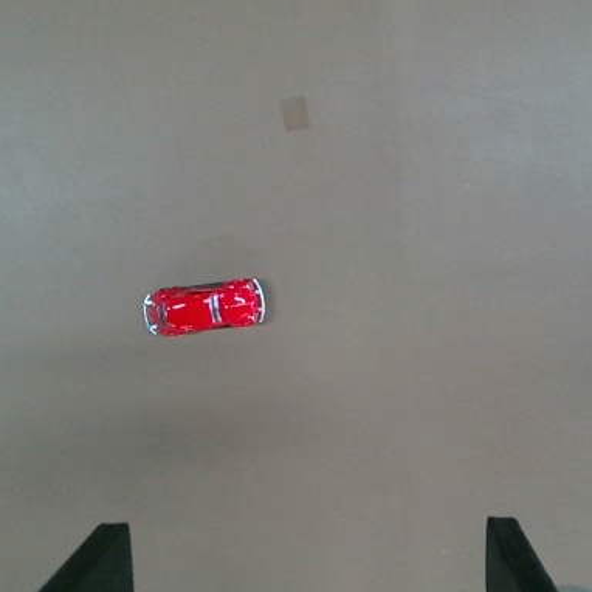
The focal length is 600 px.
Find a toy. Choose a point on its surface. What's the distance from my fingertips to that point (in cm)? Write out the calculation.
Where the fingertips would meet: at (312, 531), depth ≈ 16.4 cm
Toy: at (205, 309), depth ≈ 56.9 cm
Ahead = object depth - fingertip depth = 56.9 - 16.4 = 40.5 cm
Right of the fingertips ≈ -12.7 cm
Down from the fingertips ≈ -5.8 cm
Distance = √(ahead² + right² + down²) = √(40.5² + (-12.7)² + (-5.8)²) = 42.8 cm
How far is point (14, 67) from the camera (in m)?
0.559
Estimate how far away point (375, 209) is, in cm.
58.1
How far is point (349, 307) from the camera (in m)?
0.596
